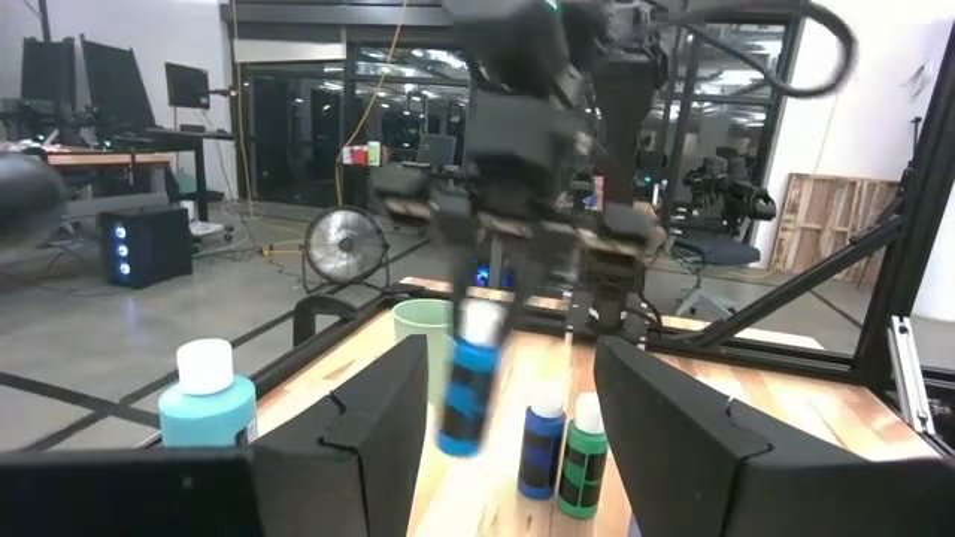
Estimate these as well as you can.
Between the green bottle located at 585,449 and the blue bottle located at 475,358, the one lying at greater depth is the green bottle.
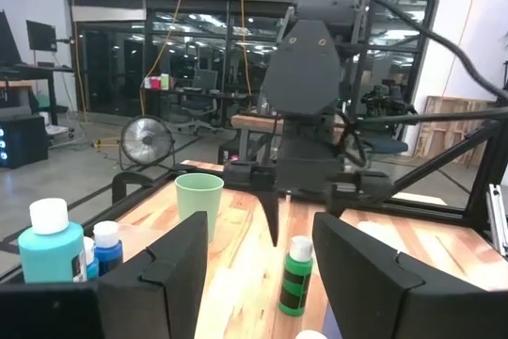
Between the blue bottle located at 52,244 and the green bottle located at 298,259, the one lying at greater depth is the green bottle.
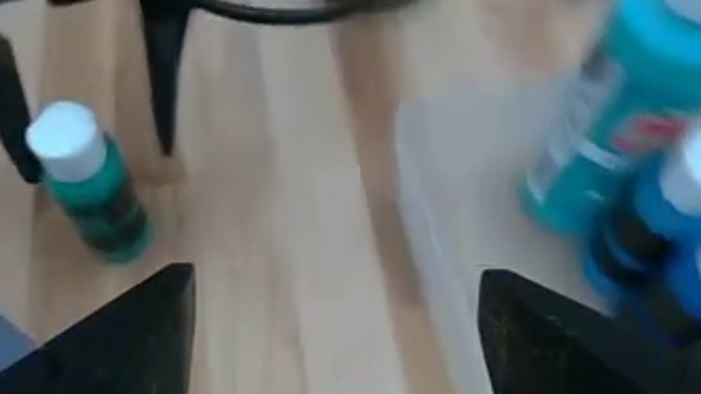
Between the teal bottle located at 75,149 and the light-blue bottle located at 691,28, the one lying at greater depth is the teal bottle.
